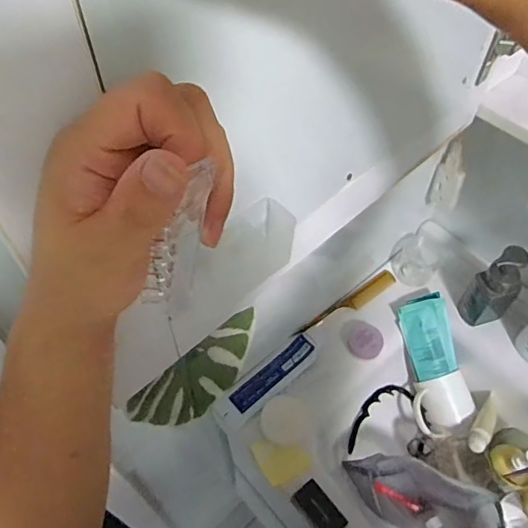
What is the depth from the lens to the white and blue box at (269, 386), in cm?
70.6
